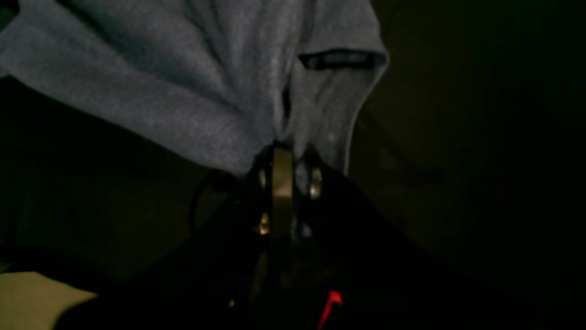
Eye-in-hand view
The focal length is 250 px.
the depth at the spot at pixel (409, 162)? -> It's about 22.4 centimeters away.
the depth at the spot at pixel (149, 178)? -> It's about 20.0 centimeters away.
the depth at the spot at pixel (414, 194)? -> It's about 22.8 centimeters away.
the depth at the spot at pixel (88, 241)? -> It's about 20.2 centimeters away.
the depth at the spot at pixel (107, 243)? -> It's about 20.3 centimeters away.
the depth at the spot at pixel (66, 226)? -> It's about 19.9 centimeters away.
